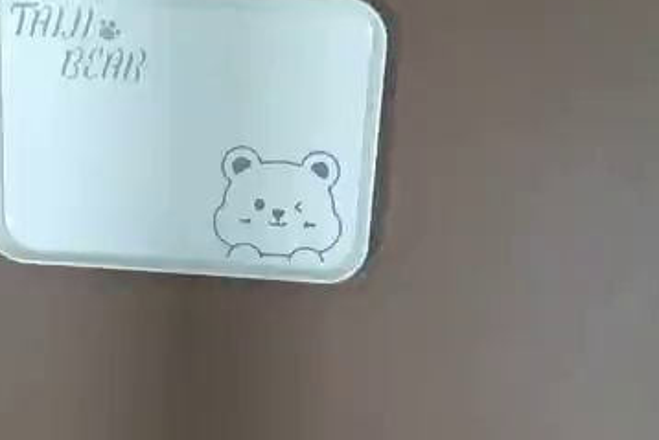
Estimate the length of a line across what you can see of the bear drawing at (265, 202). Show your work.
Actual size ≈ 9.0 cm
Edge pixels: (224, 201), (336, 206)
Size in the image = sqrt((336 - 224)^2 + (206 - 201)^2) = 112 px
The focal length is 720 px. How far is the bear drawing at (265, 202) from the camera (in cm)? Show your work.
Depth = focal length * actual size / size in the image = 720 * 9.0 / 112 = 57.9 cm
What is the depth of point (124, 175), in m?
0.57
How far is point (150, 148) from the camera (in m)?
0.56
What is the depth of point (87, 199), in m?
0.57
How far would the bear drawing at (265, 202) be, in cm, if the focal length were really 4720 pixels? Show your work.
Depth = focal length * actual size / size in the image = 4720 * 9.0 / 112 = 379.3 cm
